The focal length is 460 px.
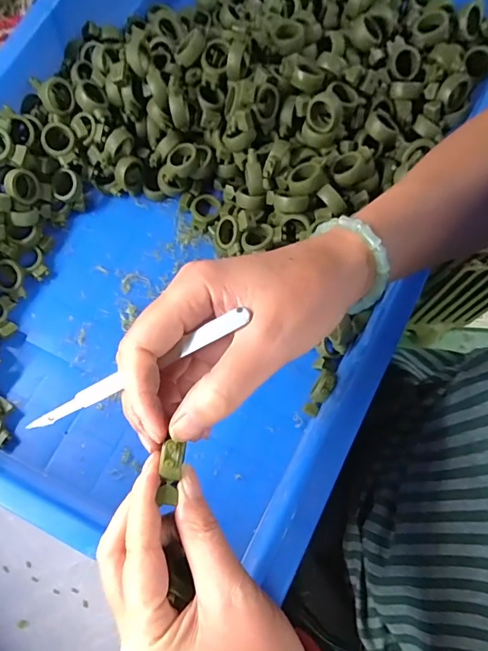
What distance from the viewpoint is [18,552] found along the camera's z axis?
304 mm

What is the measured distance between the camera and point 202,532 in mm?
202

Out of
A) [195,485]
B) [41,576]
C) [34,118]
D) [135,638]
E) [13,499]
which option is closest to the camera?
[135,638]

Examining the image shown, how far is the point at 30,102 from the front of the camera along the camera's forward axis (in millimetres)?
412

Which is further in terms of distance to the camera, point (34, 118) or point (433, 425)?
point (34, 118)

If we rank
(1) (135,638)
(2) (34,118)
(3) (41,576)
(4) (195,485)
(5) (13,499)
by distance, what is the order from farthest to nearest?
(2) (34,118)
(3) (41,576)
(5) (13,499)
(4) (195,485)
(1) (135,638)

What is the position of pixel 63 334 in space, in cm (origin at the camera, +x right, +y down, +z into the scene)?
(-15.5, 1.3, 37.2)

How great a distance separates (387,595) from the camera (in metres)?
0.318

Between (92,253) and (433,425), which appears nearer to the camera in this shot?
(433,425)

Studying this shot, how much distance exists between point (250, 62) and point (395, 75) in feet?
0.397

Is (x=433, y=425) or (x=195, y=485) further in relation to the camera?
(x=433, y=425)

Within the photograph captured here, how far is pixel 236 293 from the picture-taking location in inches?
8.65

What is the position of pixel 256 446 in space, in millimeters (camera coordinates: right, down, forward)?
(7, 101, 354)

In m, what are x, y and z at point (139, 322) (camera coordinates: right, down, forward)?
(-0.052, 0.002, 0.214)

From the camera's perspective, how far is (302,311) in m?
0.218

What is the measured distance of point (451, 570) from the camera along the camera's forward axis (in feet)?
0.977

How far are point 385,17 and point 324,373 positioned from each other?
309mm

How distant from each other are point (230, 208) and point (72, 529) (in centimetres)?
29.4

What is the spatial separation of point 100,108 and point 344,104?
194 mm

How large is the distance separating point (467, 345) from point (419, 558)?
1050mm

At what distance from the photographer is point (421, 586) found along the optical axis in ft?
0.993

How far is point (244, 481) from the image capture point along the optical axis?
34.0 centimetres

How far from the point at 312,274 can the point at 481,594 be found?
23.2cm
